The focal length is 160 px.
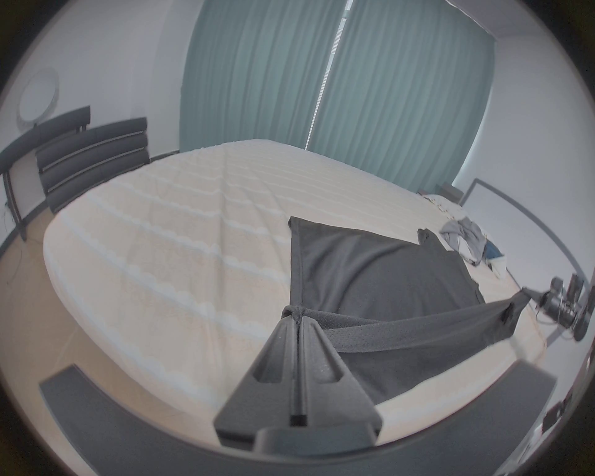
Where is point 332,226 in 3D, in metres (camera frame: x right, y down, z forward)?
(0.075, -0.023, 0.328)

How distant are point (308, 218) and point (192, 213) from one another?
229 millimetres

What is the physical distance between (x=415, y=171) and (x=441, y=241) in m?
1.364

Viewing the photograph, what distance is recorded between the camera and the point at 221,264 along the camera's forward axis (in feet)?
0.643

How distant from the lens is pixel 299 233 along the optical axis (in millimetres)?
280

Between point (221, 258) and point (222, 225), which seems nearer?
point (221, 258)

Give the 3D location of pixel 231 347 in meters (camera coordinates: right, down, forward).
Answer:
(-0.062, 0.104, 0.129)

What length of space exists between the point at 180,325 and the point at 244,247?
13.4 centimetres

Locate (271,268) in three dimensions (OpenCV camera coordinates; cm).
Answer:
(-3.5, 4.2, 21.8)

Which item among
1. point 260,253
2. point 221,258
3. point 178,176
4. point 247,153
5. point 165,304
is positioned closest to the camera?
point 165,304

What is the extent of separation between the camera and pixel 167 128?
1.370 metres

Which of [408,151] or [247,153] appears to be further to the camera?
[408,151]

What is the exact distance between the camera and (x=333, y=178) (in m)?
0.689

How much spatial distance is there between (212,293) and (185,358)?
0.074 metres

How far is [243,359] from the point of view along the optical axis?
0.405ft

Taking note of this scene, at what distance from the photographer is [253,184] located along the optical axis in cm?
40.9

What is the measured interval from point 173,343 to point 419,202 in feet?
4.458

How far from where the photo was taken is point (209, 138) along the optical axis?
1.586 m

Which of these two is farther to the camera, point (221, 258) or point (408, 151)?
point (408, 151)

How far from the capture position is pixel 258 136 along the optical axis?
1495 millimetres

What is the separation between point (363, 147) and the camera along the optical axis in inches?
54.45

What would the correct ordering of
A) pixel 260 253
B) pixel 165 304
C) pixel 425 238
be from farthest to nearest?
pixel 425 238 > pixel 260 253 > pixel 165 304

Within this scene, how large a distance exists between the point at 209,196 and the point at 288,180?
0.872ft
